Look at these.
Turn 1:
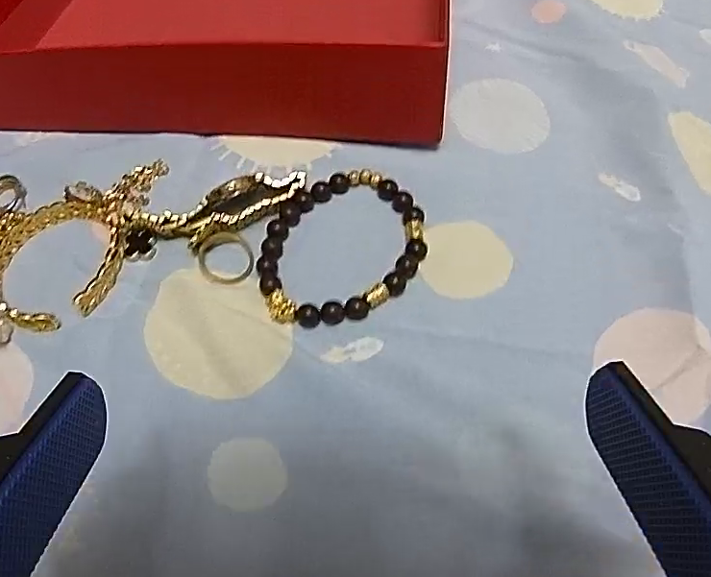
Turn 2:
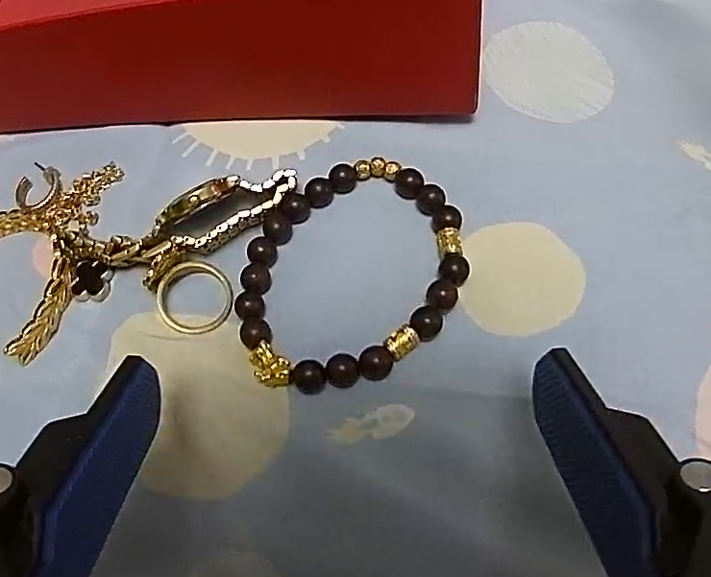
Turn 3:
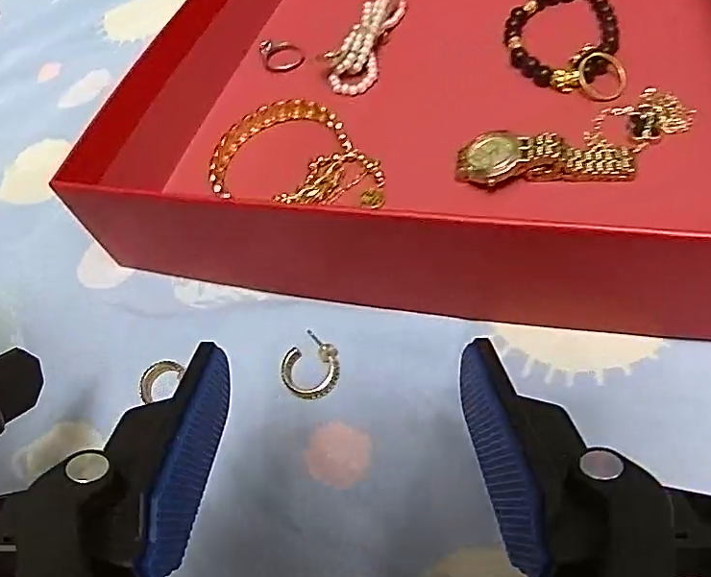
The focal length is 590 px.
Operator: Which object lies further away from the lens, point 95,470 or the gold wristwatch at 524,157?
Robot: The gold wristwatch at 524,157 is the farther one.
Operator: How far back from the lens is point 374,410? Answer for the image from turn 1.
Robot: Point 374,410 sits about 181 mm away.
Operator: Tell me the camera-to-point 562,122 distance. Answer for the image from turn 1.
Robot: I'd estimate 246 mm.
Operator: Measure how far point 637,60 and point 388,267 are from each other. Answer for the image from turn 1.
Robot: Around 169 mm, point to point.
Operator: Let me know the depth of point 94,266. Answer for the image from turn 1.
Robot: It's roughly 212 mm from the lens.
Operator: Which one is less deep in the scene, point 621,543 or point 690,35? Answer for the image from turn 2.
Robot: Point 621,543, I think.
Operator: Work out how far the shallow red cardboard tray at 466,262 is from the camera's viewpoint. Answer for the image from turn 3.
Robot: Around 148 mm.
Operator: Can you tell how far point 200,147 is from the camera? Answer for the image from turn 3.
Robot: The depth is 246 mm.
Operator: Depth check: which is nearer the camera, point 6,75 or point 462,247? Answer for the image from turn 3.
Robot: Point 462,247 is the nearer one.
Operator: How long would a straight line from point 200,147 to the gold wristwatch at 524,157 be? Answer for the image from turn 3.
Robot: Around 138 mm.
